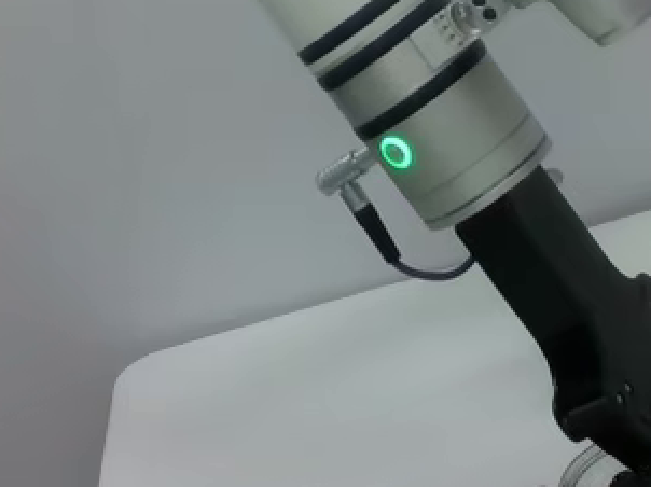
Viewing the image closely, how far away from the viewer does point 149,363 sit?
0.779 metres

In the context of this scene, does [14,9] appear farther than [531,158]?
Yes

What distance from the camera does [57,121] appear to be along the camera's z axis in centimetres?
73.3

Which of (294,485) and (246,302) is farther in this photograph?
(246,302)

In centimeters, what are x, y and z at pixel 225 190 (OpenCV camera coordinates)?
(-5.8, -3.1, 75.8)

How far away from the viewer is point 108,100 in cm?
73.0

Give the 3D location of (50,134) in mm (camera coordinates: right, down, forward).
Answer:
(-153, -61, 736)

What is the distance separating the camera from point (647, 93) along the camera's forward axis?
0.759 m

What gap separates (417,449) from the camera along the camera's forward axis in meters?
0.618

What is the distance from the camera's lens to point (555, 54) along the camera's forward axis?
74.3 centimetres

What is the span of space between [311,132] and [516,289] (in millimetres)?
304

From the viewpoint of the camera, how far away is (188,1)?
0.708 metres

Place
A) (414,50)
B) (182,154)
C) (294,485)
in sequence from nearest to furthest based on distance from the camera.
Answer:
(414,50) → (294,485) → (182,154)

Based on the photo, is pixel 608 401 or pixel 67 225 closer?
pixel 608 401

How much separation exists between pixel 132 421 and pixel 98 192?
131 mm

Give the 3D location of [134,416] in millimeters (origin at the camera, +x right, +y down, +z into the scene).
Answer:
(-103, 94, 725)

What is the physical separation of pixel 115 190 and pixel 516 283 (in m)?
0.349

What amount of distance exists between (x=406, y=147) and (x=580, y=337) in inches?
3.65

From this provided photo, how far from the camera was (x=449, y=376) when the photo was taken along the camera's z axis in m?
0.666

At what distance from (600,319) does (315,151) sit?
0.320 metres

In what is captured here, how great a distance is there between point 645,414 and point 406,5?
0.169 metres

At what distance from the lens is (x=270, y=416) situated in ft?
2.242

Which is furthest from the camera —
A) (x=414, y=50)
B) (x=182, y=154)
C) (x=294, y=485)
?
(x=182, y=154)
